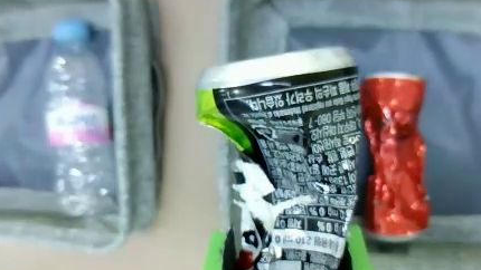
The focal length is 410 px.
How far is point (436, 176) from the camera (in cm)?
33.4
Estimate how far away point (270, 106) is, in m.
0.107
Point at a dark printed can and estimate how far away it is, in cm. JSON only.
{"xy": [289, 229], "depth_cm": 11.4}
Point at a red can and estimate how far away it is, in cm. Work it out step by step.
Location: (395, 156)
Edge pixels: (394, 74), (397, 238)
Span in the image = sqrt((397 - 394)**2 + (238 - 74)**2) = 164 px
Physical span ~ 12.2 cm
Distance = focal length * physical span / span in the image = 410 * 12.2 / 164 = 30.5 cm
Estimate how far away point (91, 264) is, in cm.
39.0
